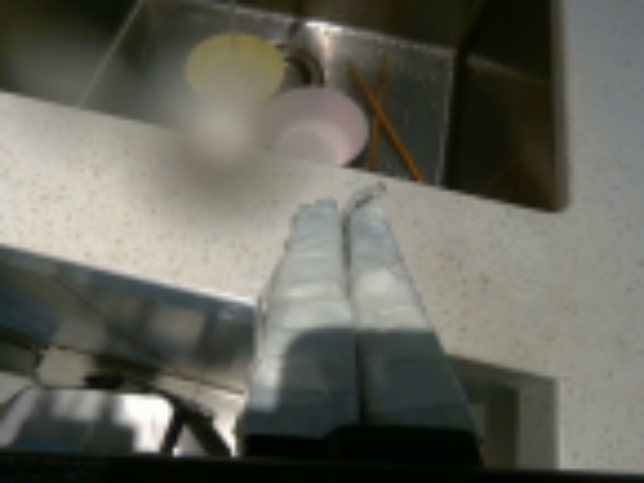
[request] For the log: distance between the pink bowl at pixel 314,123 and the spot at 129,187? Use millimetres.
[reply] 336
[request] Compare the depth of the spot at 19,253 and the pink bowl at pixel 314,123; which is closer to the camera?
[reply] spot at 19,253
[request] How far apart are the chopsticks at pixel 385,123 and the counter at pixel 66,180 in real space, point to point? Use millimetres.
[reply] 394
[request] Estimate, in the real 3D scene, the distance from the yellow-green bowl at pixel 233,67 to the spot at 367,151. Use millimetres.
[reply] 196
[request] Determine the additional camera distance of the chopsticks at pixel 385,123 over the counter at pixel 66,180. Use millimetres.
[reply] 302
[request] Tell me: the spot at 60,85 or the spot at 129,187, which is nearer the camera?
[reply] spot at 129,187
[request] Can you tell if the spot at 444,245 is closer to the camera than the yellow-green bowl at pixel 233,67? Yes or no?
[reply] yes
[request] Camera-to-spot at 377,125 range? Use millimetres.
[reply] 550
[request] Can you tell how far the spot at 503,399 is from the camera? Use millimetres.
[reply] 254
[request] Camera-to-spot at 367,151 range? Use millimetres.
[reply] 533
